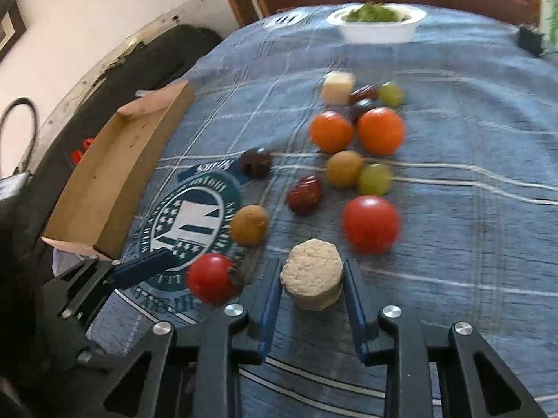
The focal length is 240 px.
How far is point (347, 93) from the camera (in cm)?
21.6
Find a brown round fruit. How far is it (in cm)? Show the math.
Pixel: (249, 224)
Edges: (249, 205), (249, 246)
Apparent span = 246 − 205 = 41 px
Physical span ≈ 2.6 cm
Distance = focal length × physical span ÷ apparent span = 240 × 2.6 ÷ 41 = 15.2 cm
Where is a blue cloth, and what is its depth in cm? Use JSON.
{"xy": [511, 163], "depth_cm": 14.2}
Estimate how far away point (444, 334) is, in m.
0.07
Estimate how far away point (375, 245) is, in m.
0.12
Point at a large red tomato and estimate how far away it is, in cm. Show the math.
Pixel: (371, 220)
Edges: (371, 195), (371, 253)
Apparent span = 253 − 195 = 58 px
Physical span ≈ 3.2 cm
Distance = focal length × physical span ÷ apparent span = 240 × 3.2 ÷ 58 = 13.2 cm
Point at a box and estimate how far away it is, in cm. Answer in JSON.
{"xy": [116, 172], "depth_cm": 27.3}
